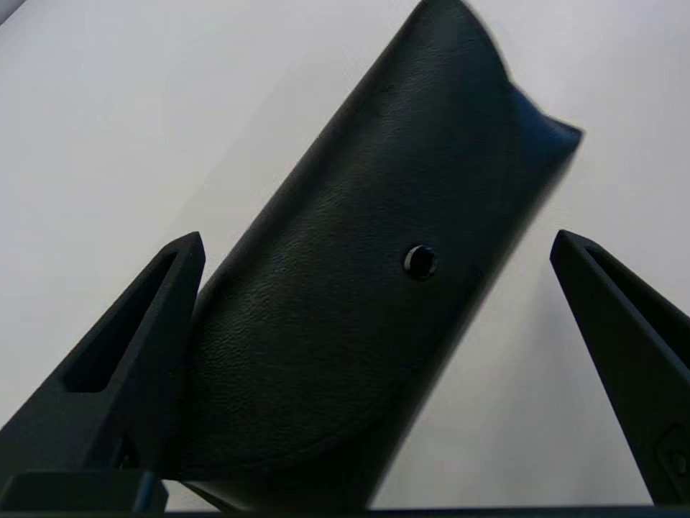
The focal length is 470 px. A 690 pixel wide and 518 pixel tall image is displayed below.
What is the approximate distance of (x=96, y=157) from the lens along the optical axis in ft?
0.650

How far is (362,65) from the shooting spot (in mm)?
201

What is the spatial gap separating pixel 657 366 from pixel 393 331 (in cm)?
6.1

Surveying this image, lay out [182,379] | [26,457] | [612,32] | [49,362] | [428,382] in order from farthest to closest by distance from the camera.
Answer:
[612,32]
[49,362]
[428,382]
[182,379]
[26,457]

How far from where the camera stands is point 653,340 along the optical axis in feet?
0.270

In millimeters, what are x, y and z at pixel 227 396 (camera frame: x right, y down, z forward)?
(-30, 35, 116)

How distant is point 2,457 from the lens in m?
0.062

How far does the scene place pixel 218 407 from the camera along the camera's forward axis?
116 millimetres

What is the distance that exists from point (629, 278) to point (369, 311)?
2.44 inches

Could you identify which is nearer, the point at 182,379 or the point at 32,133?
the point at 182,379

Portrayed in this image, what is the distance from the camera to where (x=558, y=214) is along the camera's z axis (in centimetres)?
16.6

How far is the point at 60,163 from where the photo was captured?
19.9 cm

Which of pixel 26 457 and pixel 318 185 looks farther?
pixel 318 185

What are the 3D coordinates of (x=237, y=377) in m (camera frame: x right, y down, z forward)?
(-0.027, 0.030, 0.118)

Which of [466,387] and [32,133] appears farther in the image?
[32,133]

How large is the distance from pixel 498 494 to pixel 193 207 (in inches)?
5.78

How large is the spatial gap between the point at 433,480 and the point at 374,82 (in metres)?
0.124

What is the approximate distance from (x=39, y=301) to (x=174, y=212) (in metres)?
0.060

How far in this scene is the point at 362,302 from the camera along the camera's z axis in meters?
0.126

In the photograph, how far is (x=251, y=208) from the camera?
18.1 centimetres

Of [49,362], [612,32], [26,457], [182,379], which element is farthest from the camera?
[612,32]

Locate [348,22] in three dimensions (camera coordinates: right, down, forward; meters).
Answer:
(0.001, -0.107, 0.211)
